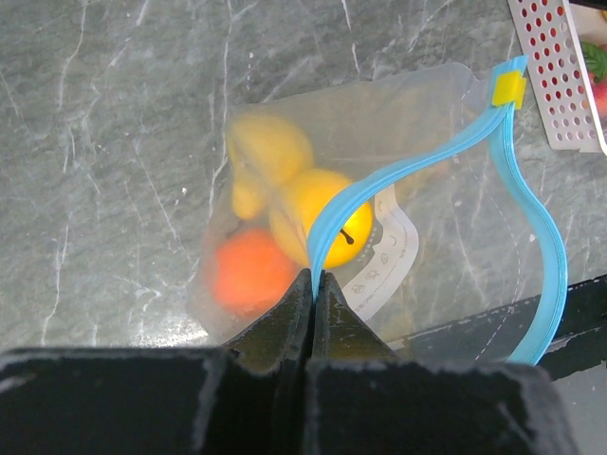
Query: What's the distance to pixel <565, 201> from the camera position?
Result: approximately 45.9 cm
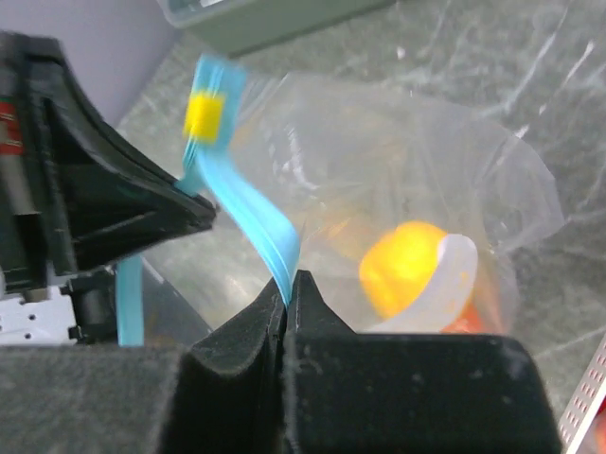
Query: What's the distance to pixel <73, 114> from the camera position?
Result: approximately 16.4 cm
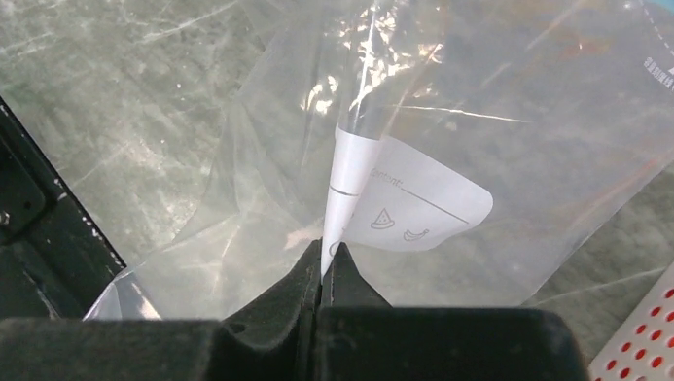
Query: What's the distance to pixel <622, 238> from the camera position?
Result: approximately 28.9 cm
